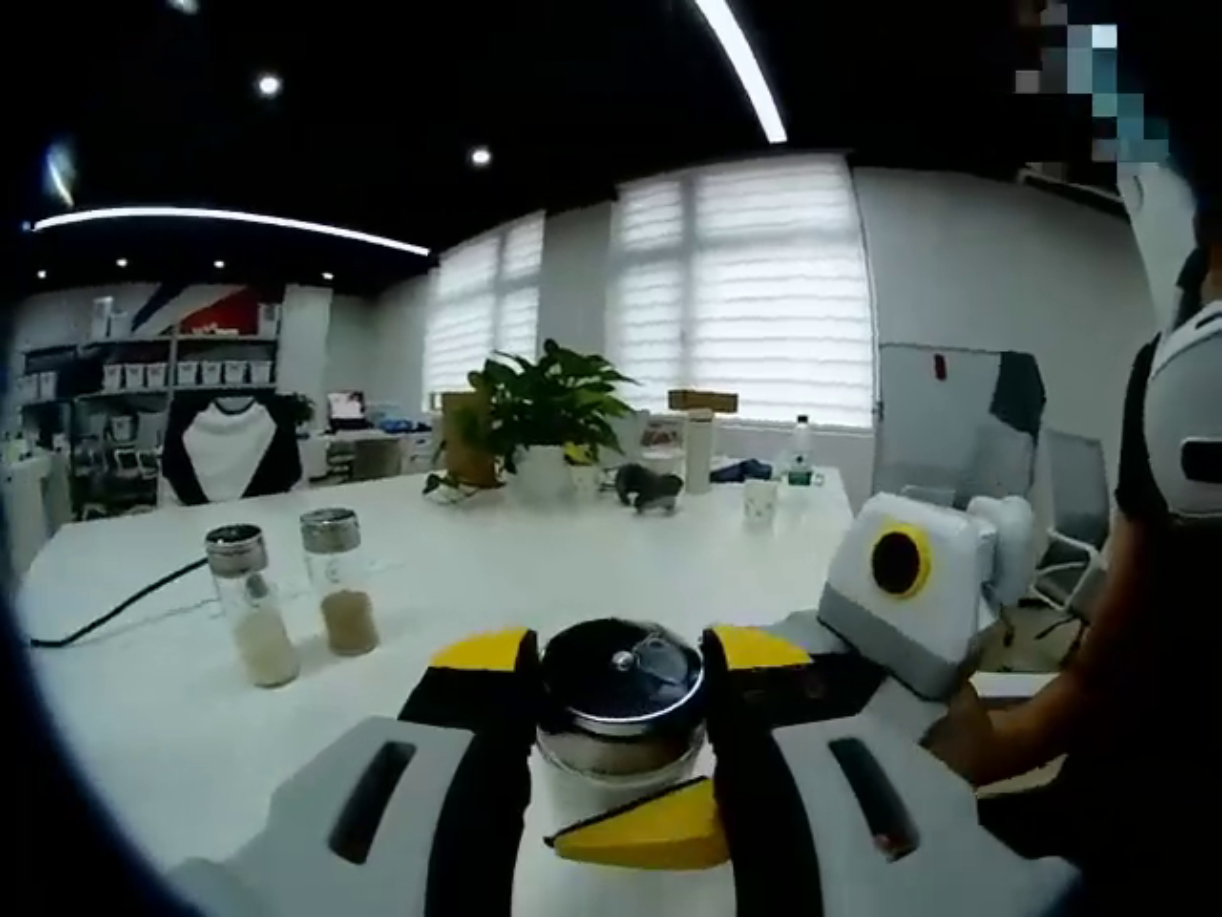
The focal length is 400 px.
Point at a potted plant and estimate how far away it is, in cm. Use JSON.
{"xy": [558, 402], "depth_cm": 82.2}
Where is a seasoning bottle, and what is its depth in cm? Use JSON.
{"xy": [329, 530], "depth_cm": 25.0}
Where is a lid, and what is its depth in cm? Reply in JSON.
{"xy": [617, 673], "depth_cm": 9.0}
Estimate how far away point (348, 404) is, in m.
2.63
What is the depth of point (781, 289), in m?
2.08
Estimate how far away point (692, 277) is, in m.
2.35
